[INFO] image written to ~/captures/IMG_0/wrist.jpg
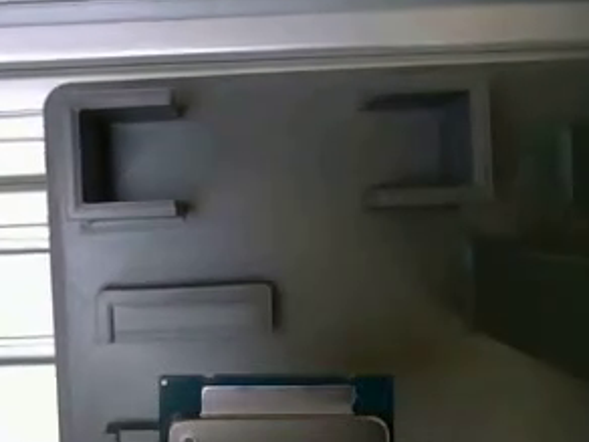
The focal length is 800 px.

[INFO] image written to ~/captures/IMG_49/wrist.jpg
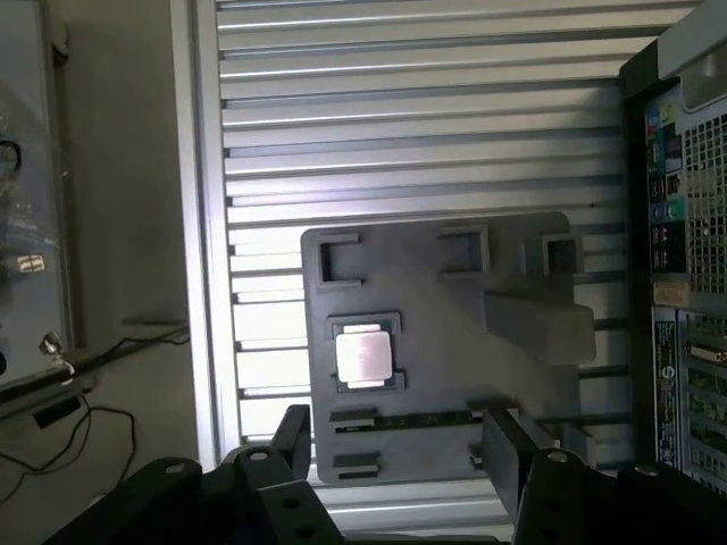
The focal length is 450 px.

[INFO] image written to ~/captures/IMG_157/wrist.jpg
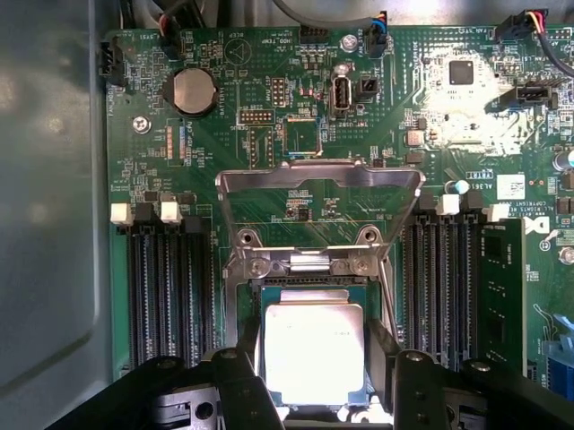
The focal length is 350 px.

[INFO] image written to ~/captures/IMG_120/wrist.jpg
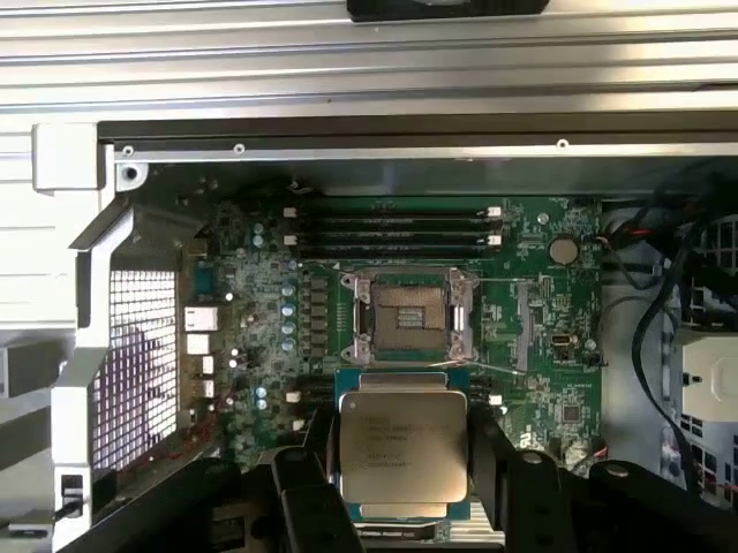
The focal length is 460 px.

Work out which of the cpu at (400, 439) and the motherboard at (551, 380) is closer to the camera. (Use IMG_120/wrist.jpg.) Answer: the cpu
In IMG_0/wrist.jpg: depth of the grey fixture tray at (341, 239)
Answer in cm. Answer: about 27.3 centimetres
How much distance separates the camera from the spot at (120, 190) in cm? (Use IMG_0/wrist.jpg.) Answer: about 26.8 centimetres
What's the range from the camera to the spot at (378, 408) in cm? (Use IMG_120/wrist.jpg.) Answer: about 13.7 centimetres
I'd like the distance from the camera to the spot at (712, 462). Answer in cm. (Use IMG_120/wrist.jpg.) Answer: about 30.7 centimetres
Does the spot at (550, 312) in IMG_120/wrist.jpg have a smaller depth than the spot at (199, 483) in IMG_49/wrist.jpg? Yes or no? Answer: no
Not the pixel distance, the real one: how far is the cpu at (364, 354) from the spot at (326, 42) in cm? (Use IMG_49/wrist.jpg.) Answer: about 25.3 centimetres
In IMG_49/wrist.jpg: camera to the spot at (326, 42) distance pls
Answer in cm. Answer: about 36.1 centimetres
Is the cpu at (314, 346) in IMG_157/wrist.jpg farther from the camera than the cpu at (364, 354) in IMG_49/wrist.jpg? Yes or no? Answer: no
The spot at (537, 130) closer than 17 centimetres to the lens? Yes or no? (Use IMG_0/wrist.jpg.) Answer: no
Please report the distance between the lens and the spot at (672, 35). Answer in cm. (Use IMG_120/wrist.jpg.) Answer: about 35.2 centimetres
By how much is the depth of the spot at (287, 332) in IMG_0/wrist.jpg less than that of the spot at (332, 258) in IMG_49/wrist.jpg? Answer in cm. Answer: 8.8 centimetres
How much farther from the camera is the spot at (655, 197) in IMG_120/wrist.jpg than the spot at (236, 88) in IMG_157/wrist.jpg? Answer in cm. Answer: 17.7 centimetres
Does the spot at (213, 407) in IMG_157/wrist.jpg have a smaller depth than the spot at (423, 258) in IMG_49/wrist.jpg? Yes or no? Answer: yes
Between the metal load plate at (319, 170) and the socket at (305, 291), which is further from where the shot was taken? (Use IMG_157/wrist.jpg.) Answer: the socket
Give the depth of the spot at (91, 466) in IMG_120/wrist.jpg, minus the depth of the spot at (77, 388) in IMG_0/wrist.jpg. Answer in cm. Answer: -6.2 centimetres
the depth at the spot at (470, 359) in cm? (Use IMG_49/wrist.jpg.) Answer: about 36.0 centimetres
